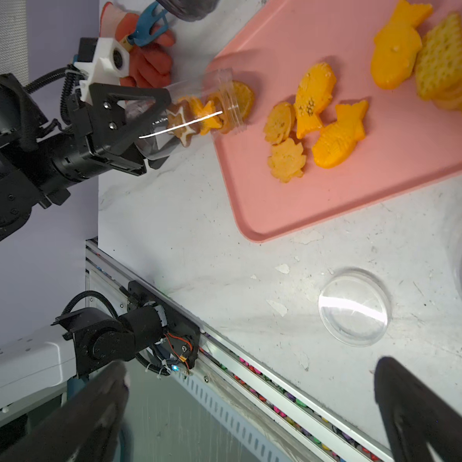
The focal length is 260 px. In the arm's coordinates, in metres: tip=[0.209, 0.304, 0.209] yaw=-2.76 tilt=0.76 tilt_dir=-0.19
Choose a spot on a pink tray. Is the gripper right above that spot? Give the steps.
Pink tray: at (404, 146)
Going straight down, the gripper lands at: (378, 269)
Gap right in the image ≈ 0.016 m
Gap up in the image ≈ 0.102 m
Image right, in the arm's axes = (cos(yaw), sin(yaw)) = (cos(-2.76), sin(-2.76)) = (-0.928, -0.372)
Image up, in the arm's axes = (-sin(yaw), cos(yaw)) = (0.372, -0.928)
Move = gap right × image right + gap up × image up = 0.016 × (-0.928, -0.372) + 0.102 × (0.372, -0.928) = (0.023, -0.101) m
Goal = tip + move = (0.209, 0.304) + (0.023, -0.101) = (0.232, 0.203) m
Length of the move = √(0.023² + (-0.101)²) = 0.104 m
Lined up (within 0.02 m)? 0.104 ≥ 0.02, so no
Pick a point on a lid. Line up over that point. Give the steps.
Lid: at (352, 300)
Going straight down, the gripper lands at: (378, 269)
Gap right in the image ≈ -0.023 m
Gap up in the image ≈ -0.034 m
Image right, in the arm's axes = (cos(yaw), sin(yaw)) = (cos(-2.76), sin(-2.76)) = (-0.928, -0.372)
Image up, in the arm's axes = (-sin(yaw), cos(yaw)) = (0.372, -0.928)
Move = gap right × image right + gap up × image up = -0.023 × (-0.928, -0.372) + (-0.034) × (0.372, -0.928) = (0.009, 0.040) m
Goal = tip + move = (0.209, 0.304) + (0.009, 0.040) = (0.218, 0.344) m
Length of the move = √(0.009² + 0.040²) = 0.041 m
Already lined up (within 0.02 m)? 0.041 ≥ 0.02, so no
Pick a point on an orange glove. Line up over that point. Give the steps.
Orange glove: at (149, 58)
Going straight down, the gripper lands at: (378, 269)
Gap right in the image ≈ -0.317 m
Gap up in the image ≈ 0.258 m
Image right, in the arm's axes = (cos(yaw), sin(yaw)) = (cos(-2.76), sin(-2.76)) = (-0.928, -0.372)
Image up, in the arm's axes = (-sin(yaw), cos(yaw)) = (0.372, -0.928)
Move = gap right × image right + gap up × image up = -0.317 × (-0.928, -0.372) + 0.258 × (0.372, -0.928) = (0.390, -0.122) m
Goal = tip + move = (0.209, 0.304) + (0.390, -0.122) = (0.599, 0.182) m
Length of the move = √(0.390² + (-0.122)²) = 0.409 m
Already lined up (within 0.02 m)? 0.409 ≥ 0.02, so no
